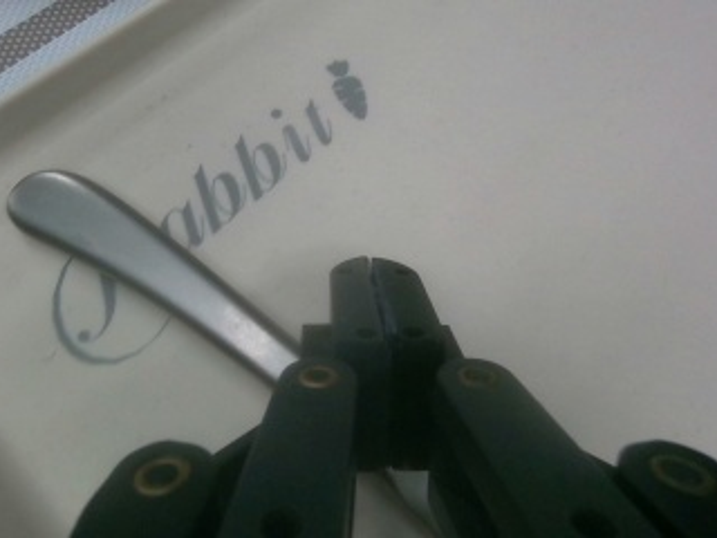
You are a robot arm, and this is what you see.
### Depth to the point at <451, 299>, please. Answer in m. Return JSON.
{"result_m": 0.121}

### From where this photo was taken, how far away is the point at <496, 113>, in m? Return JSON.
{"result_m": 0.139}

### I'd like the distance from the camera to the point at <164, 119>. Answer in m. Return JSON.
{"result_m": 0.126}

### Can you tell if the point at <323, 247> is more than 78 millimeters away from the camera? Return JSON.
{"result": true}

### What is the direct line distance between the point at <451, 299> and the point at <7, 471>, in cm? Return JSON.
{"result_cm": 10.5}

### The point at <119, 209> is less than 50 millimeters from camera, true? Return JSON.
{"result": false}

